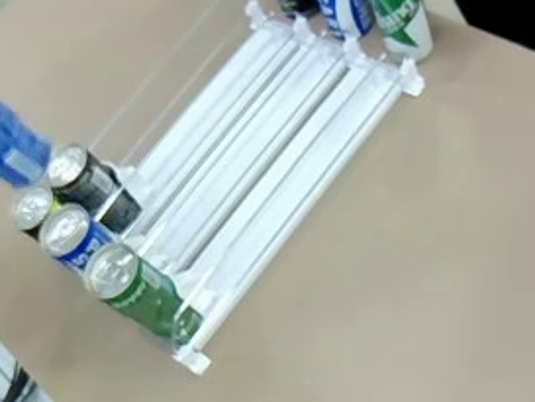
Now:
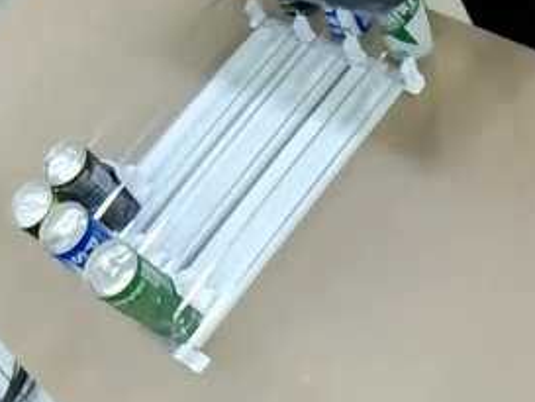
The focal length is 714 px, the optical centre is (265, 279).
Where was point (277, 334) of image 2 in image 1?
[277, 336]
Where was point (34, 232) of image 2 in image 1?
[34, 234]
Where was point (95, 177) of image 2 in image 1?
[95, 179]
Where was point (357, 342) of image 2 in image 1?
[357, 344]
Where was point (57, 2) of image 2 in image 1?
[58, 5]
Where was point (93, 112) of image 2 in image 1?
[94, 113]
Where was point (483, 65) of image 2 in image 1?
[483, 67]
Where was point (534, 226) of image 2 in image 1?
[533, 228]
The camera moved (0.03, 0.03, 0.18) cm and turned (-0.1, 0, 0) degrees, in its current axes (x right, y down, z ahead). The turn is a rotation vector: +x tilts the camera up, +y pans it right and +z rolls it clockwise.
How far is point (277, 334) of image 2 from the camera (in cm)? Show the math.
In image 1: (277, 336)
Lens distortion: small
Without the rotation = (277, 336) rotated by (0.1, 0, 0) degrees = (277, 335)
Shift in y = 335 - 334 = 1 px, too small to triangulate
Depth by eye ~ 66.9 cm
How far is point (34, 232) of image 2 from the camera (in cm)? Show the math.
In image 1: (34, 234)
Lens distortion: too large to triangulate
Depth by eye ~ 67.7 cm
